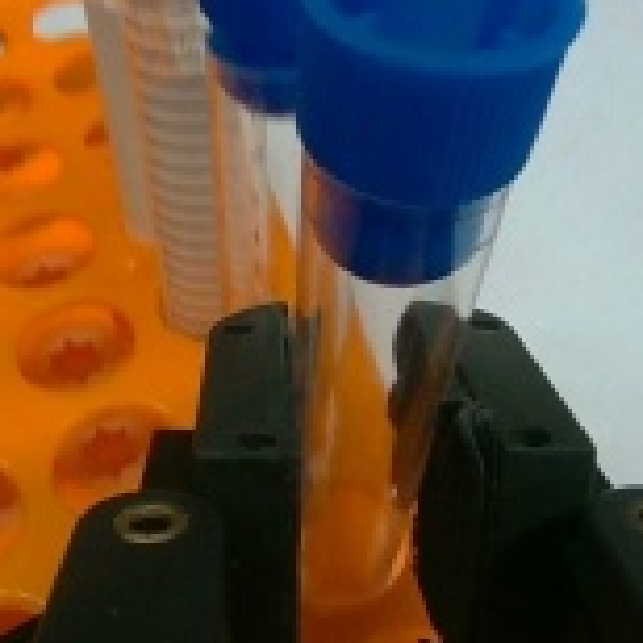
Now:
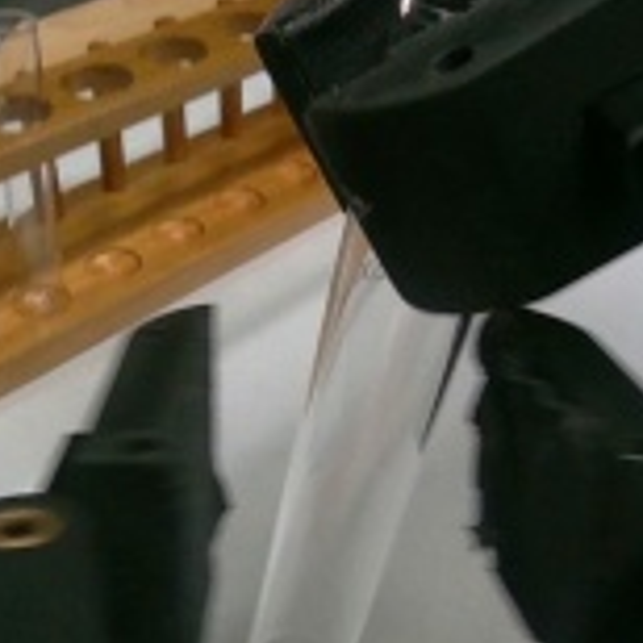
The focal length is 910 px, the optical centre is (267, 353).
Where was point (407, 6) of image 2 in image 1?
moved
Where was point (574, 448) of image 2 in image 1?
on the gripper
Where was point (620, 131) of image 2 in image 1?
moved
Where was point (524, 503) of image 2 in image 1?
on the gripper
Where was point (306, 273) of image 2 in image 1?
out of view
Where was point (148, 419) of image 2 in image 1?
on the gripper
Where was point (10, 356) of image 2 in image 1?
out of view
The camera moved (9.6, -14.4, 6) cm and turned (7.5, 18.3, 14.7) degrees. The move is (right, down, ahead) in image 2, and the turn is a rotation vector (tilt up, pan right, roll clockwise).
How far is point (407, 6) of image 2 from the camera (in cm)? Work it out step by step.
Match in image 1: it moved, so can't triangulate
Estimated depth ≈ 8.1 cm
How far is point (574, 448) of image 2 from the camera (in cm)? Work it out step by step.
Match in image 1: it moves with the camera, so can't triangulate
Estimated depth ≈ 7.6 cm
